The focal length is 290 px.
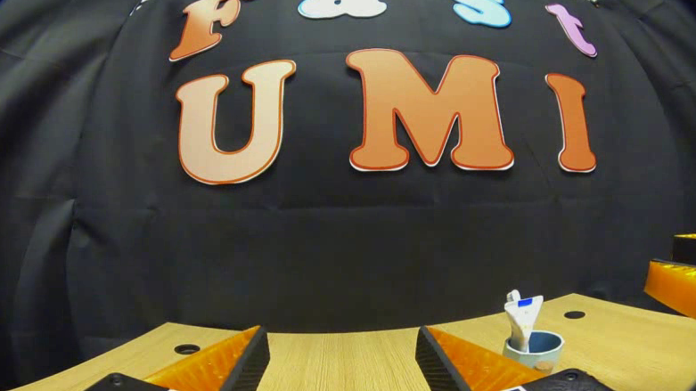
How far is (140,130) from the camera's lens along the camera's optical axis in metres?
0.65

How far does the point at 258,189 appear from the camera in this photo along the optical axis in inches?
25.35

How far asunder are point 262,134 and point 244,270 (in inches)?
14.87

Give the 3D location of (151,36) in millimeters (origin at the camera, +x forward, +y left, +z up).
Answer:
(650, 657, 636)

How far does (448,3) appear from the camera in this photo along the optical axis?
641 mm

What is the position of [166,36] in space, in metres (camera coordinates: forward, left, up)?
(0.661, 0.590, 0.617)

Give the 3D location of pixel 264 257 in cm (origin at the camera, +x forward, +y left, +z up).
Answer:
(64.1, 19.8, -16.8)

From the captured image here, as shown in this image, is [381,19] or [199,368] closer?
[199,368]

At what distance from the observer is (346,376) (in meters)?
0.46

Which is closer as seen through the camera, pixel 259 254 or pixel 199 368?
pixel 199 368

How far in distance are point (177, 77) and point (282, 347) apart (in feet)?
2.90

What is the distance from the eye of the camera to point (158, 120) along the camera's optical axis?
66.1 centimetres

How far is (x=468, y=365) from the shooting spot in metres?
0.09

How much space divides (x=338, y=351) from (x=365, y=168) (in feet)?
1.57

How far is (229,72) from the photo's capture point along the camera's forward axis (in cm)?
65.3

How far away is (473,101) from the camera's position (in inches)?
24.81

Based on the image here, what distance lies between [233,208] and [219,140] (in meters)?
0.20

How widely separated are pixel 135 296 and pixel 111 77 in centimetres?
84.7

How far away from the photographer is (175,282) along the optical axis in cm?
64.8

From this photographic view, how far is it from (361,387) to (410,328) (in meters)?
0.26
